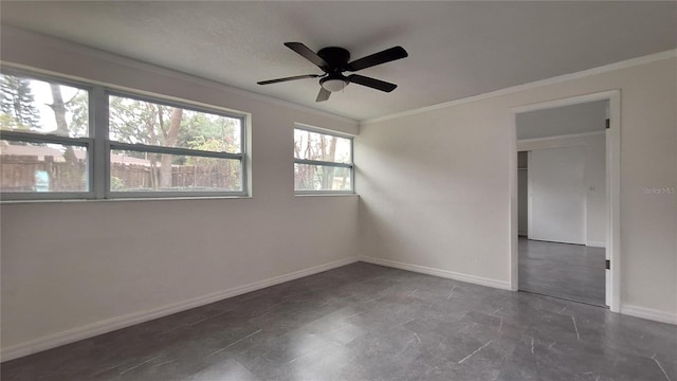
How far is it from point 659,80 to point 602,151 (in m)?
4.24

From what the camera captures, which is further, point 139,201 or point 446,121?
point 446,121

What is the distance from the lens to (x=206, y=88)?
3250mm

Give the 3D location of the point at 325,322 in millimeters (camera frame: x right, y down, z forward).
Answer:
(-127, 1260, 2703)

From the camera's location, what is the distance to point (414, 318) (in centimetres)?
279

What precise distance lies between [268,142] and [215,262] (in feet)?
5.44

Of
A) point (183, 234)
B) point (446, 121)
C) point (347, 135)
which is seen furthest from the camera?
point (347, 135)

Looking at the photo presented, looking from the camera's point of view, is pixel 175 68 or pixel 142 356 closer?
pixel 142 356

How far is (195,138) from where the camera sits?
10.8ft

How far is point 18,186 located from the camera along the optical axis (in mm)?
2260

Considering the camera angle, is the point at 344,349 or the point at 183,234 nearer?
the point at 344,349

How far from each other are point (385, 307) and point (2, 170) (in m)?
3.54

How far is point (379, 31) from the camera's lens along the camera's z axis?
2227mm

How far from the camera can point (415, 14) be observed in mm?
2021

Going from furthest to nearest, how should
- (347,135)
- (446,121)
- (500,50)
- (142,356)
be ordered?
1. (347,135)
2. (446,121)
3. (500,50)
4. (142,356)

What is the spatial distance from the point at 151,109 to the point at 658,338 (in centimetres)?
511

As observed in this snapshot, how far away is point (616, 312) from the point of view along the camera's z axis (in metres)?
2.85

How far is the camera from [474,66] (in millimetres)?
2873

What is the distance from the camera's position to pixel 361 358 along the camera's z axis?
2.11 m

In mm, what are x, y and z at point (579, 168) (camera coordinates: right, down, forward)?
(5418, -488, 6359)

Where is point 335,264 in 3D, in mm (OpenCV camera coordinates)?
(-44, 1220, 4688)

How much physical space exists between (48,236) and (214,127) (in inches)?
71.9

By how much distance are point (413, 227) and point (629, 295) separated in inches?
96.0
